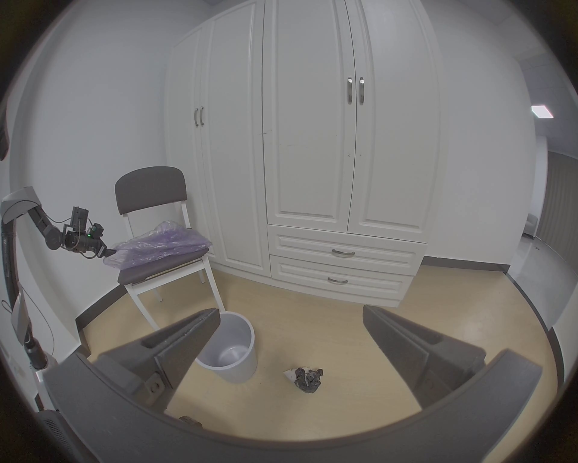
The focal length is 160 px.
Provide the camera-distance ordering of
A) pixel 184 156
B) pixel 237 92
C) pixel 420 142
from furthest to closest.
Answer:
pixel 184 156, pixel 237 92, pixel 420 142

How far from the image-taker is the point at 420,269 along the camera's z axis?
1.066 meters

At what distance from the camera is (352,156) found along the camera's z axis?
560 millimetres

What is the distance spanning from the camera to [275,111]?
57.3cm

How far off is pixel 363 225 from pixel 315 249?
0.836 feet

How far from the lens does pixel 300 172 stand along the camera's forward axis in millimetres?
654

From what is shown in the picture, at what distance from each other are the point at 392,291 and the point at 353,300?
0.746 feet

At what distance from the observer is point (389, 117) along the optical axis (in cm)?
44.8

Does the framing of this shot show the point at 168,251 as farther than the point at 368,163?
No

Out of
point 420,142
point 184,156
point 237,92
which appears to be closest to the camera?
point 420,142

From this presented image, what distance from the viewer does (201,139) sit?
730mm

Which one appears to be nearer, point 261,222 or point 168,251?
point 168,251

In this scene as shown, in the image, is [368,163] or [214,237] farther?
[214,237]

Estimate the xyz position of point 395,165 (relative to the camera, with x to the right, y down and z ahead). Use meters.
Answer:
(0.418, -0.263, 0.516)

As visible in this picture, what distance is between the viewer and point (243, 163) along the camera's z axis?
718mm

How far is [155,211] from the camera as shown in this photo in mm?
1038

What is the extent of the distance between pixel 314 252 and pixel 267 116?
0.680 metres

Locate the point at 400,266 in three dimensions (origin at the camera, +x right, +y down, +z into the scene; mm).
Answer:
(544, 167, 656)

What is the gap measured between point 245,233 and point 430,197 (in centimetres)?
93.6

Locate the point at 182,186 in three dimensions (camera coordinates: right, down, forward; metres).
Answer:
(-0.592, -0.251, 0.741)

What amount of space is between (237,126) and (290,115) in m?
0.271

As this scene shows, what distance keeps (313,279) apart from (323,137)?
71.5cm

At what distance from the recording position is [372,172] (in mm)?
559
